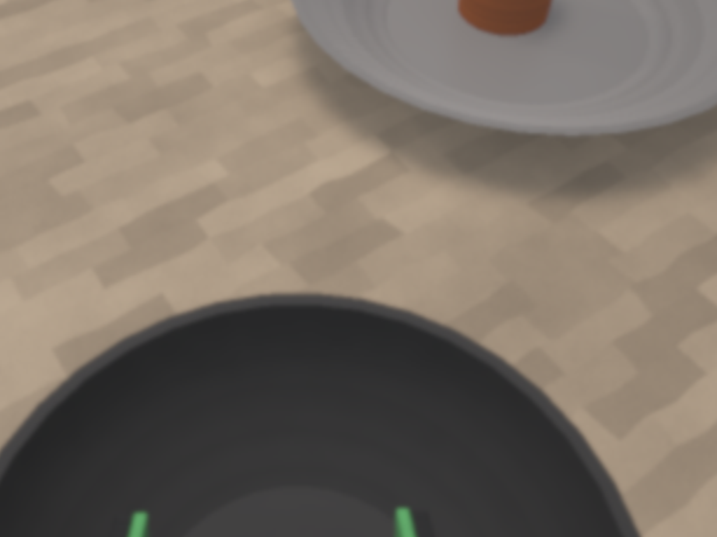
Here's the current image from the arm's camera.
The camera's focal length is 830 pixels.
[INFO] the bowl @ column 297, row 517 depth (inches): 7
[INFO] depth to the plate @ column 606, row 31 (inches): 12
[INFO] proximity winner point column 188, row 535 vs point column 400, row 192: point column 188, row 535
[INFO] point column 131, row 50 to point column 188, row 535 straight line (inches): 7
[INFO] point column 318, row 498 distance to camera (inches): 7
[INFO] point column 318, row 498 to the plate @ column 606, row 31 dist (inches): 8
